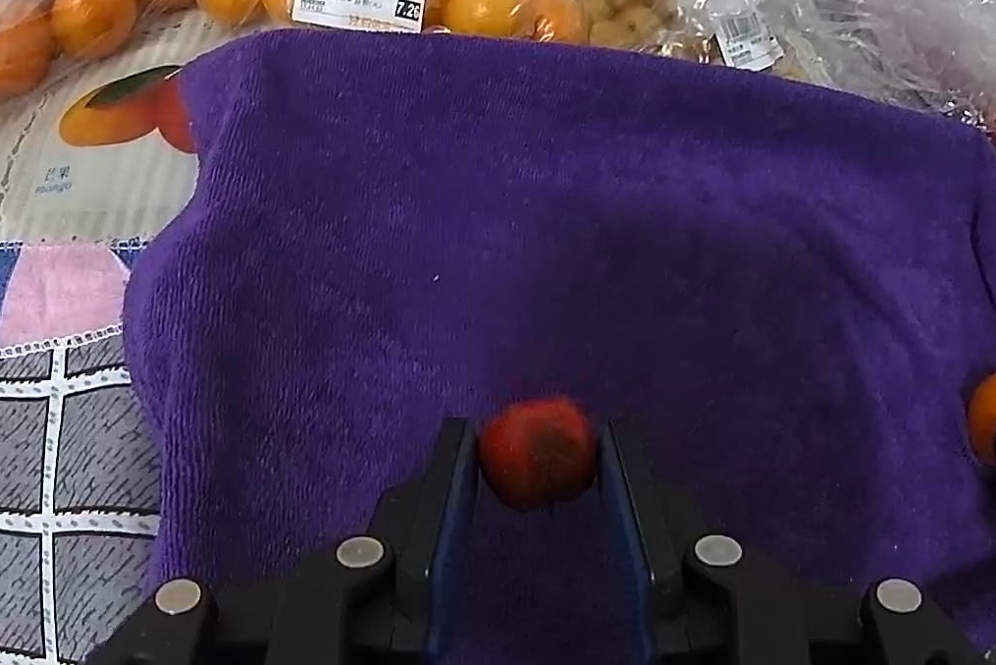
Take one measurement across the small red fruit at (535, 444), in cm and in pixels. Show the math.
True span ≈ 2.0 cm
Edges: (525, 402), (551, 503)
Span in the image = sqrt((551 - 525)^2 + (503 - 402)^2) = 104 px
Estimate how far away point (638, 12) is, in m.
0.22
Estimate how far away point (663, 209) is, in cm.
20.3
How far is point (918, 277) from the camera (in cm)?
21.9
